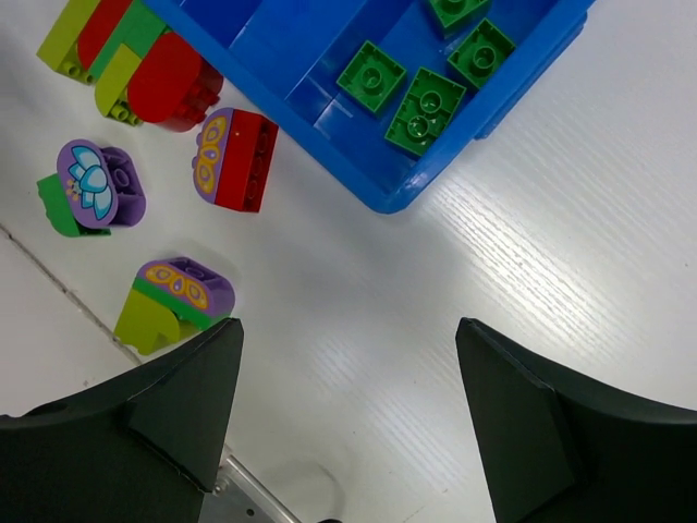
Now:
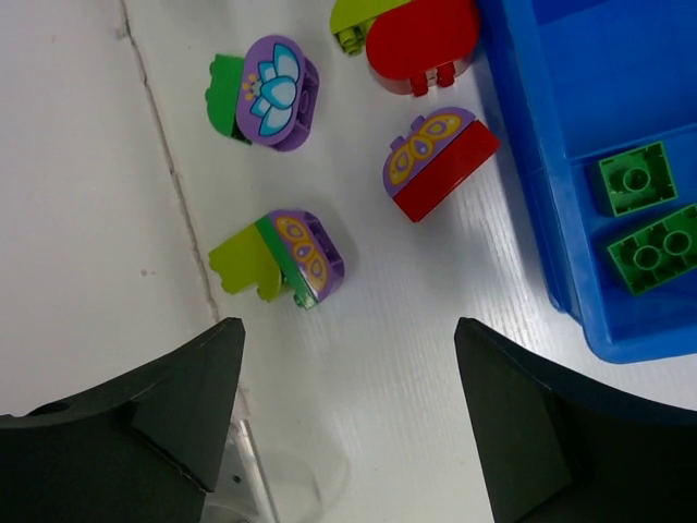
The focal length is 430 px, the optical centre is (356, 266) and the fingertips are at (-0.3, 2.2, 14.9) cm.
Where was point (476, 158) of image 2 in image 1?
[252, 136]
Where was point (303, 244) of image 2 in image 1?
[174, 280]
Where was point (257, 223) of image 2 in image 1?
[134, 286]
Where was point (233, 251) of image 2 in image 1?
[130, 319]
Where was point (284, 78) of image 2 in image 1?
[92, 168]
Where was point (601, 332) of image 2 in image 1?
[376, 195]
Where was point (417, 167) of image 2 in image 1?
[217, 170]
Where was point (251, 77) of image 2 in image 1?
[69, 183]
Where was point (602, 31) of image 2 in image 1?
out of view
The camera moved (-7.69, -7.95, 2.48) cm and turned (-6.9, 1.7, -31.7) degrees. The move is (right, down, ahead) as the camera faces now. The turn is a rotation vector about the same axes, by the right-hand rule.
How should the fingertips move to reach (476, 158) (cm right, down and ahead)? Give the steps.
Same point in image 1: (252, 136)
Lens distortion: small
With the camera's turn undone = (252, 136) rotated by (6.9, -1.7, 31.7) degrees = (337, 37)
Parallax in x = 337 − 476 = -139 px
Pixels from centre = 337 − 356 = -19 px
Depth = (focal length × move right − pixels from centre × move ahead) / parallax = (430 × (-7.69) − (-19) × 2.48) / (-139) = (-3306.7 − (-47.12)) / (-139) = -3259.58 / (-139) = 23.5 cm
Right of the camera = (x − centre x) × depth / focal length = (476 − 356) × 23.5 / 430 = 6.6 cm
Down from the camera = (y − centre y) × depth / focal length = (158 − 266) × 23.5 / 430 = -5.9 cm
From the fingertips = (right, down, depth) − fingertips = (6.6, -5.9, 23.5) − (-0.3, 2.2, 14.9) = (6.9, -8.1, 8.6) cm
Would the fingertips close on that exact spot? no
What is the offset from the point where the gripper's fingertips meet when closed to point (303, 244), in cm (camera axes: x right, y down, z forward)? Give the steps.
Same point in image 1: (174, 280)
Lens distortion: small
With the camera's turn undone = (174, 280) rotated by (6.9, -1.7, 31.7) degrees = (191, 126)
Parallax in y = 126 − 244 = -118 px
Pixels from centre = 126 − 266 = -140 px
Depth = (focal length × move down − pixels from centre × move ahead) / parallax = (430 × (-7.95) − (-140) × 2.48) / (-118) = (-3418.5 − (-347.2)) / (-118) = -3071.3 / (-118) = 26.0 cm
Right of the camera = (x − centre x) × depth / focal length = (303 − 356) × 26.0 / 430 = -3.2 cm
Down from the camera = (y − centre y) × depth / focal length = (244 − 266) × 26.0 / 430 = -1.3 cm
From the fingertips = (right, down, depth) − fingertips = (-3.2, -1.3, 26.0) − (-0.3, 2.2, 14.9) = (-2.9, -3.5, 11.1) cm
Would the fingertips close on that exact spot? no
